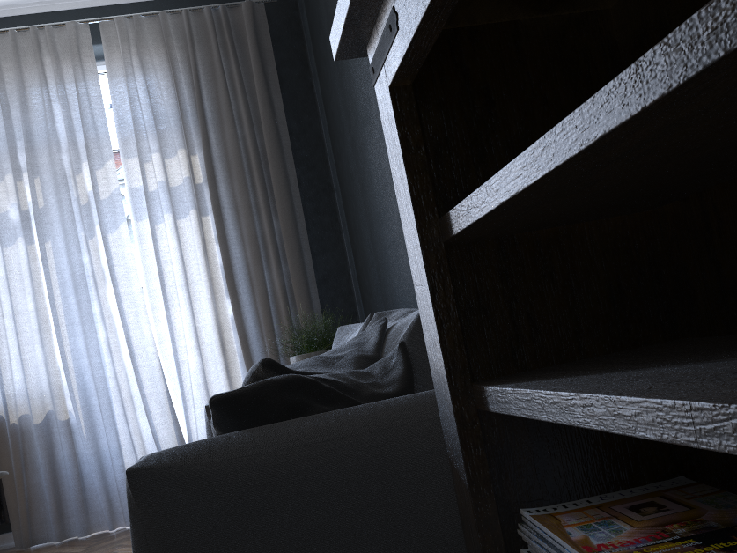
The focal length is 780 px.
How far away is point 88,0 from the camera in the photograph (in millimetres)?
4623

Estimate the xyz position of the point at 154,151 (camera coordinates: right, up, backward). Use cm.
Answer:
(-120, 70, -442)

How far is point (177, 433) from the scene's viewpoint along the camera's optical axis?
4.22m

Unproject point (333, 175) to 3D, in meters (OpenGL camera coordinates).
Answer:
(-0.21, 0.60, -4.69)

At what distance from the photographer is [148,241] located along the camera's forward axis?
4.34 meters

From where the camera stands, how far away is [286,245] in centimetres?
442

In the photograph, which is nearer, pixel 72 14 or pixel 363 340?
pixel 363 340

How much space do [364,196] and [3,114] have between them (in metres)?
2.06

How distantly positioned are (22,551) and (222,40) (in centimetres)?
298

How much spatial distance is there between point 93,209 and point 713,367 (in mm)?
4095

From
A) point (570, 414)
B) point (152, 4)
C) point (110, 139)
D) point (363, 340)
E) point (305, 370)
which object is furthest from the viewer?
point (152, 4)

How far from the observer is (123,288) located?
167 inches

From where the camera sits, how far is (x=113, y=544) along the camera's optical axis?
3.71m

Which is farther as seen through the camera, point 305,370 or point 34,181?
point 34,181

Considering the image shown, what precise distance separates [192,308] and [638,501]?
11.9 ft

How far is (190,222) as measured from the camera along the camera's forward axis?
4383 millimetres

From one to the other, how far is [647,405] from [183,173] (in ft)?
13.4

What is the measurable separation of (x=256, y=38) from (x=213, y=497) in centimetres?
384

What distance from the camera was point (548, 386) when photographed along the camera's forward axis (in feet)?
2.73

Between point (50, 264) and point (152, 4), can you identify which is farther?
point (152, 4)

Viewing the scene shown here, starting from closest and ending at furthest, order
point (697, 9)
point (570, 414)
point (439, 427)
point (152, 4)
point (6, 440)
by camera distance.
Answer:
point (570, 414) < point (697, 9) < point (439, 427) < point (6, 440) < point (152, 4)

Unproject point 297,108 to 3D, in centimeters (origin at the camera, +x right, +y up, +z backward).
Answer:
(-43, 101, -475)

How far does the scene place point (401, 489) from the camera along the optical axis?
1152 mm
